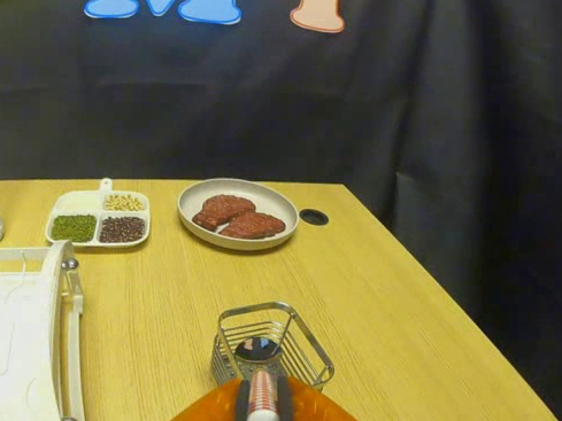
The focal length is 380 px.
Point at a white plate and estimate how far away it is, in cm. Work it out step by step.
Position in the image: (268, 200)
Opposite edges: (178, 201), (295, 227)
Apparent size = sqrt((295 - 178)^2 + (227 - 201)^2) = 120 px
Physical size ≈ 20.4 cm
Depth = focal length * physical size / apparent size = 380 * 20.4 / 120 = 64.6 cm
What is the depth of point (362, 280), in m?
0.541
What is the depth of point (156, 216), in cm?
59.4
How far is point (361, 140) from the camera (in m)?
1.051
